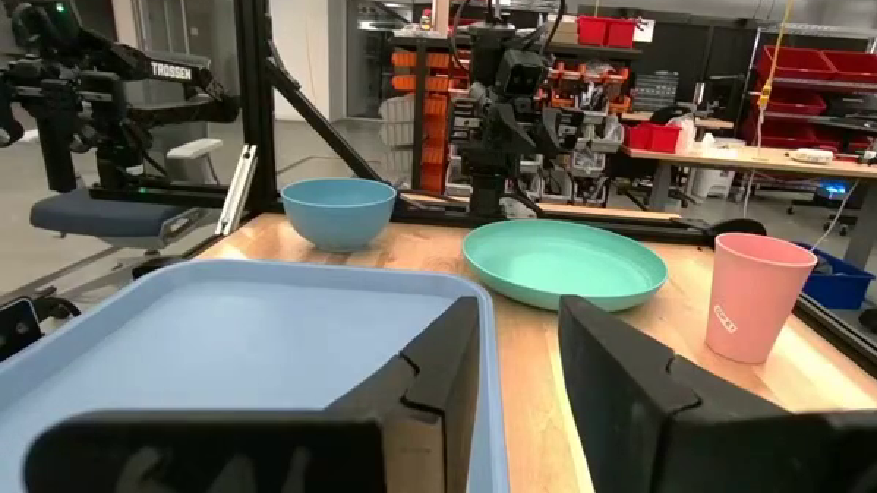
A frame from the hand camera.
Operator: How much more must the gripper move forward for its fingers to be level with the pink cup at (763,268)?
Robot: 10.6 in
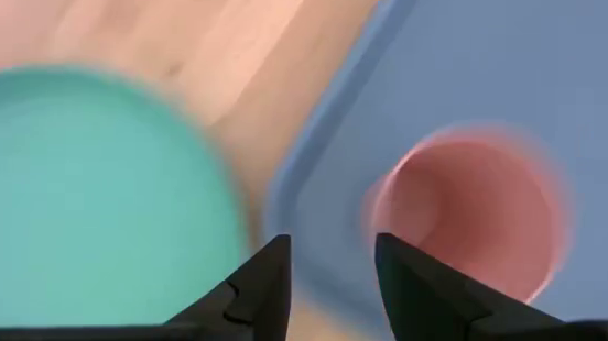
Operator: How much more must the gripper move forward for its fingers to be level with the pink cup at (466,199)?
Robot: 4.1 in
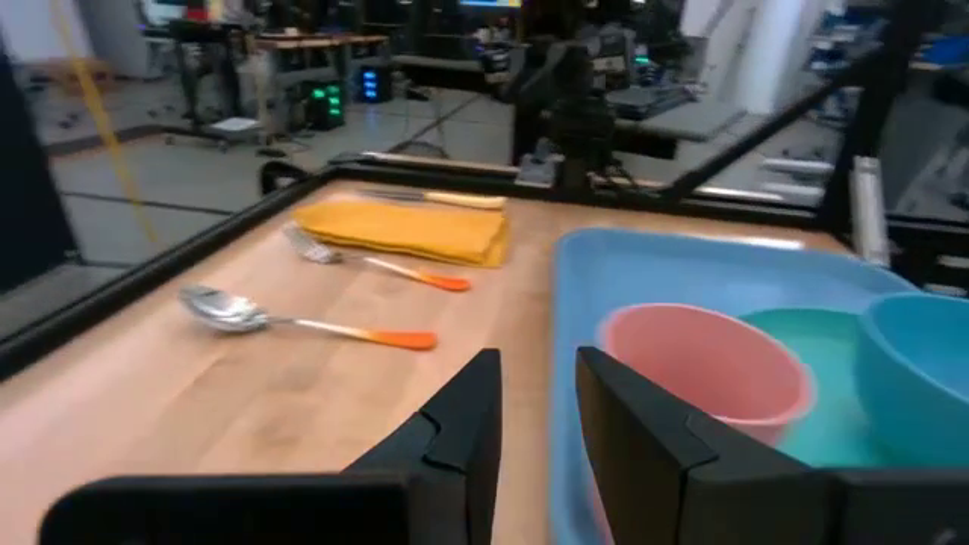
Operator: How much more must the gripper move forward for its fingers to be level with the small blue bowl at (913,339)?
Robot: 7.7 in
